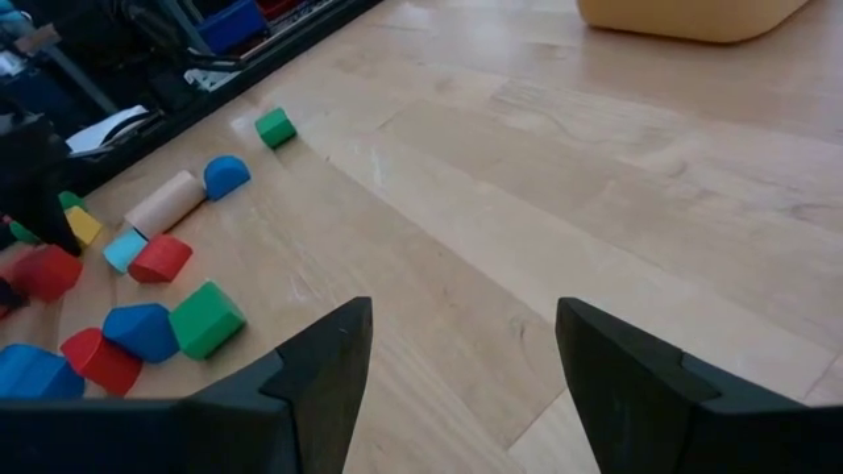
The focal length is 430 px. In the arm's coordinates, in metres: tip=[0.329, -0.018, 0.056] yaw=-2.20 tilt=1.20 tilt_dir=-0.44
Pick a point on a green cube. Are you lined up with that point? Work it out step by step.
Green cube: pixel (206, 320)
Going straight down, the gripper lands at: (534, 413)
Offset right in the picture ≈ -0.155 m
Offset up in the picture ≈ 0.065 m
Picture right, in the arm's axes = (cos(yaw), sin(yaw)) = (cos(-2.20), sin(-2.20)) = (-0.589, -0.808)
Picture up, in the arm's axes = (-sin(yaw), cos(yaw)) = (0.808, -0.589)
Move = offset right × picture right + offset up × picture up = -0.155 × (-0.589, -0.808) + 0.065 × (0.808, -0.589) = (0.144, 0.087) m
New position = tip + move = (0.329, -0.018) + (0.144, 0.087) = (0.473, 0.069) m
Length of the move = √(0.144² + 0.087²) = 0.168 m
Lined up (within 0.02 m)? 0.168 ≥ 0.02, so no
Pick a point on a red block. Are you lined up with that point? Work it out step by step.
Red block: pixel (100, 361)
Going straight down, the gripper lands at: (534, 413)
Offset right in the picture ≈ -0.217 m
Offset up in the picture ≈ 0.051 m
Picture right, in the arm's axes = (cos(yaw), sin(yaw)) = (cos(-2.20), sin(-2.20)) = (-0.589, -0.808)
Picture up, in the arm's axes = (-sin(yaw), cos(yaw)) = (0.808, -0.589)
Move = offset right × picture right + offset up × picture up = -0.217 × (-0.589, -0.808) + 0.051 × (0.808, -0.589) = (0.169, 0.145) m
New position = tip + move = (0.329, -0.018) + (0.169, 0.145) = (0.498, 0.127) m
Length of the move = √(0.169² + 0.145²) = 0.223 m
Lined up (within 0.02 m)? 0.223 ≥ 0.02, so no
